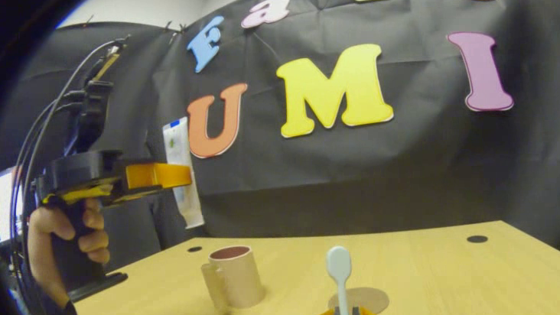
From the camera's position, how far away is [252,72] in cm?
91.3

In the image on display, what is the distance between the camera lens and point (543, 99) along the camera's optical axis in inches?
14.87

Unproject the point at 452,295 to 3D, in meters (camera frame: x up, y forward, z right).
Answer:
(-0.201, 0.211, 0.216)

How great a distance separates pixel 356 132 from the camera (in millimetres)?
658

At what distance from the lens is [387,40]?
669 millimetres

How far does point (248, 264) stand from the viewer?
31.7cm

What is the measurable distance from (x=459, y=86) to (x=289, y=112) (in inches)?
20.17

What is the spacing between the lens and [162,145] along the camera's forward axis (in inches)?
41.99

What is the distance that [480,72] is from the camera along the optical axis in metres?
0.474

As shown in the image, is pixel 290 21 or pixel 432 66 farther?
pixel 290 21

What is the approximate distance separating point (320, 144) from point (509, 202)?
1.900 ft

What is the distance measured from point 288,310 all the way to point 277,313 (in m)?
0.017

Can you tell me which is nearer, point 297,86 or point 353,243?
point 353,243

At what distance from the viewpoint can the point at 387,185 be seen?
60.6 cm

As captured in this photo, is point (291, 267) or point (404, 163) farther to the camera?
point (404, 163)

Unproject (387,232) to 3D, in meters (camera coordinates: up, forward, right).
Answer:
(-0.233, 0.606, 0.295)

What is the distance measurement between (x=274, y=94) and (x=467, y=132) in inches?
24.26
